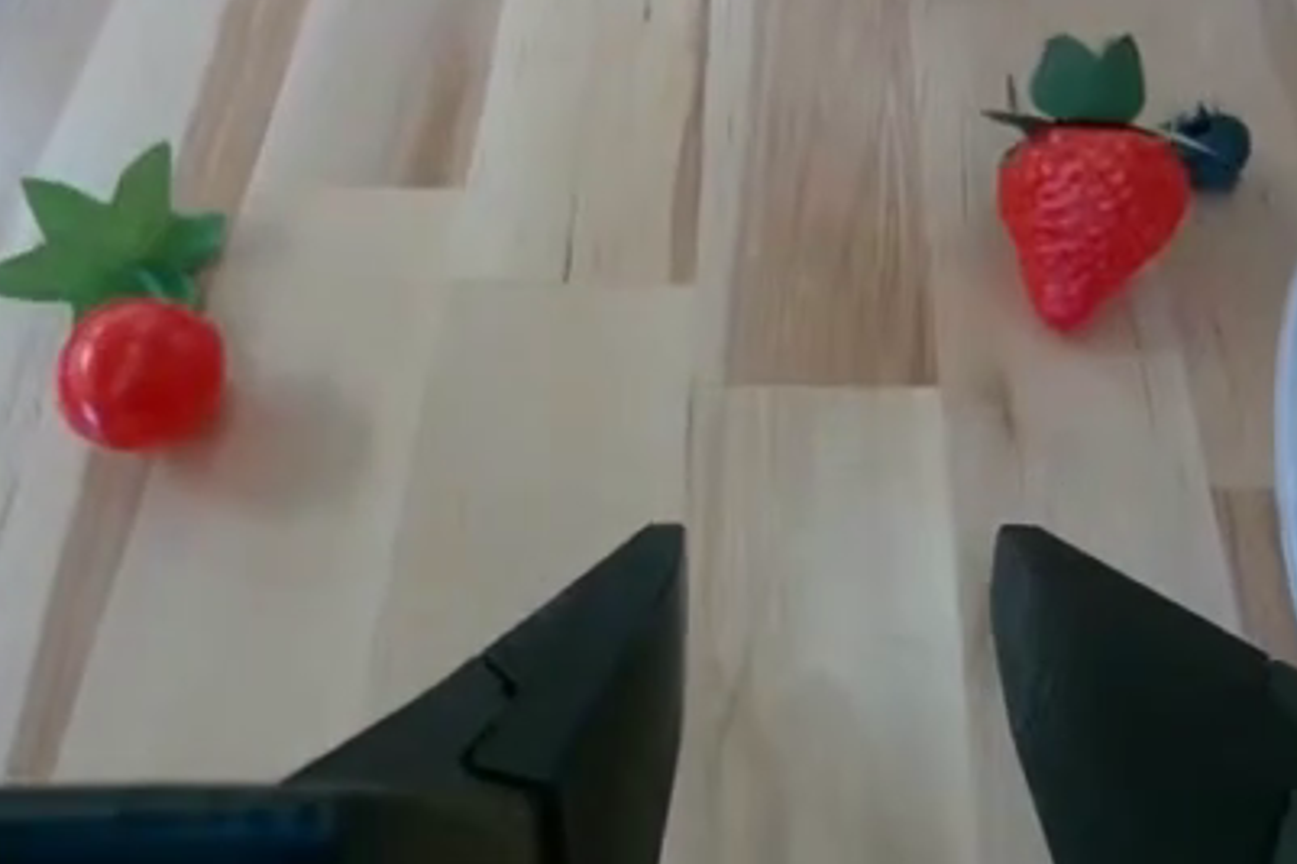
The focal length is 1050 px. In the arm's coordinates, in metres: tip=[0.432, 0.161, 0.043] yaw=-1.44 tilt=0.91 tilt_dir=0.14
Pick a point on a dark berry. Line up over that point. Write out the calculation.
Dark berry: at (1208, 140)
Going straight down, the gripper lands at: (842, 717)
Offset right in the picture ≈ 0.073 m
Offset up in the picture ≈ 0.104 m
Picture right, in the arm's axes = (cos(yaw), sin(yaw)) = (cos(-1.44), sin(-1.44)) = (0.130, -0.991)
Picture up, in the arm's axes = (-sin(yaw), cos(yaw)) = (0.991, 0.130)
Move = offset right * picture right + offset up * picture up = 0.073 * (0.130, -0.991) + 0.104 * (0.991, 0.130) = (0.113, -0.059) m
Goal = tip + move = (0.432, 0.161) + (0.113, -0.059) = (0.545, 0.102) m
Distance to move = sqrt(0.113^2 + (-0.059)^2) = 0.127 m
Lined up to begin with (within 0.02 m)? 0.127 >= 0.02, so no
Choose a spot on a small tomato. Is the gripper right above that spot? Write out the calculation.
Small tomato: at (134, 364)
Going straight down, the gripper lands at: (842, 717)
Offset right in the picture ≈ -0.110 m
Offset up in the picture ≈ 0.050 m
Picture right, in the arm's axes = (cos(yaw), sin(yaw)) = (cos(-1.44), sin(-1.44)) = (0.130, -0.991)
Picture up, in the arm's axes = (-sin(yaw), cos(yaw)) = (0.991, 0.130)
Move = offset right * picture right + offset up * picture up = -0.110 * (0.130, -0.991) + 0.050 * (0.991, 0.130) = (0.035, 0.116) m
Goal = tip + move = (0.432, 0.161) + (0.035, 0.116) = (0.467, 0.277) m
Distance to move = sqrt(0.035^2 + 0.116^2) = 0.121 m
Lined up (within 0.02 m)? 0.121 >= 0.02, so no
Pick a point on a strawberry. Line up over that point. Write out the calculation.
Strawberry: at (1081, 215)
Going straight down, the gripper lands at: (842, 717)
Offset right in the picture ≈ 0.042 m
Offset up in the picture ≈ 0.076 m
Picture right, in the arm's axes = (cos(yaw), sin(yaw)) = (cos(-1.44), sin(-1.44)) = (0.130, -0.991)
Picture up, in the arm's axes = (-sin(yaw), cos(yaw)) = (0.991, 0.130)
Move = offset right * picture right + offset up * picture up = 0.042 * (0.130, -0.991) + 0.076 * (0.991, 0.130) = (0.081, -0.032) m
Goal = tip + move = (0.432, 0.161) + (0.081, -0.032) = (0.513, 0.129) m
Distance to move = sqrt(0.081^2 + (-0.032)^2) = 0.087 m
Lined up to begin with (within 0.02 m)? 0.087 >= 0.02, so no
